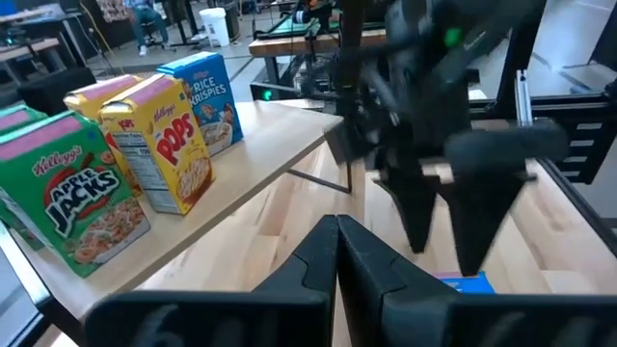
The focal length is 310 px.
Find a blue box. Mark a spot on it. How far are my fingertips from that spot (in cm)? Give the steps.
Where the fingertips would meet: at (339, 231), depth ≈ 11.0 cm
Blue box: at (198, 68), depth ≈ 37.5 cm
Ahead = object depth - fingertip depth = 37.5 - 11.0 = 26.5 cm
Right of the fingertips ≈ -14.6 cm
Down from the fingertips ≈ -14.9 cm
Distance = √(ahead² + right² + down²) = √(26.5² + (-14.6)² + (-14.9)²) = 33.7 cm
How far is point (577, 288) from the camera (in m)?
0.367
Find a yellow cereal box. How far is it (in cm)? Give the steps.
Position in the image: (148, 120)
Opposite edges: (132, 87), (195, 202)
Size in pixels = √((195 - 132)² + (202 - 87)²) = 131 px
Real size ≈ 13.0 cm
Depth = focal length · real size / size in pixels = 310 · 13.0 / 131 = 30.8 cm
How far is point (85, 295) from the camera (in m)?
0.260
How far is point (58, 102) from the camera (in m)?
3.109
